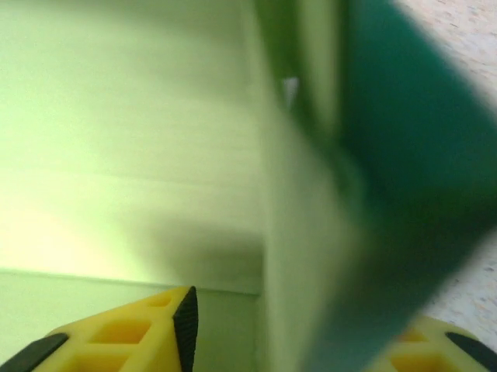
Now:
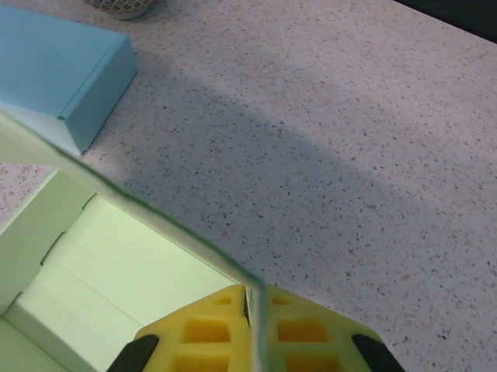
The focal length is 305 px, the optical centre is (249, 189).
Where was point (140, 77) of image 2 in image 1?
out of view
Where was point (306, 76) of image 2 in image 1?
out of view
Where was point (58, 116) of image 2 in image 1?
out of view
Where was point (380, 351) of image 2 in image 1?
on the gripper
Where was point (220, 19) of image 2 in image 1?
out of view
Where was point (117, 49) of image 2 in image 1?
out of view
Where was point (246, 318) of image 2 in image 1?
on the gripper
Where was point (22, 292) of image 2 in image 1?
out of view
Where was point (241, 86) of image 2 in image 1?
out of view
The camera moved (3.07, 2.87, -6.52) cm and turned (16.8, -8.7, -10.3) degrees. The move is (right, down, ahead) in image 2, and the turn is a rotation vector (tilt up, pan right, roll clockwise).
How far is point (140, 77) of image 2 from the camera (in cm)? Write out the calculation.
In image 1: out of view, so can't triangulate
Depth ≈ 29.8 cm
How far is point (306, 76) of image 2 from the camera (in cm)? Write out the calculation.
In image 1: out of view, so can't triangulate
Depth ≈ 31.2 cm
